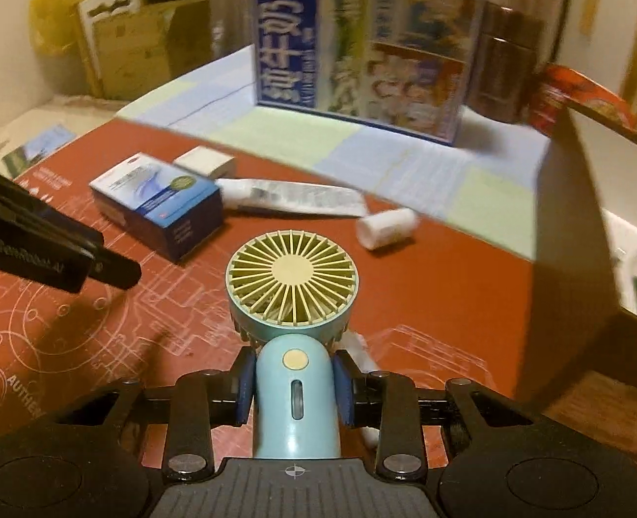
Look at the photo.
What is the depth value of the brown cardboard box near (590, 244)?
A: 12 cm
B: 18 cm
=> B: 18 cm
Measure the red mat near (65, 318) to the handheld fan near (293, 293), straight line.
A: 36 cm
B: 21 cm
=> B: 21 cm
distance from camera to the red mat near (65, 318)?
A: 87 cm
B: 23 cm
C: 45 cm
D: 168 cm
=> B: 23 cm
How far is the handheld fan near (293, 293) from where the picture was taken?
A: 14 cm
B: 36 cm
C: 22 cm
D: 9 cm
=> A: 14 cm
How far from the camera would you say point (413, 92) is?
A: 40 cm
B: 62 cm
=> A: 40 cm
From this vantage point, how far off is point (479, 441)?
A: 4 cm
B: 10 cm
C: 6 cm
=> C: 6 cm
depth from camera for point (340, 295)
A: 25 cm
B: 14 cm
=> B: 14 cm
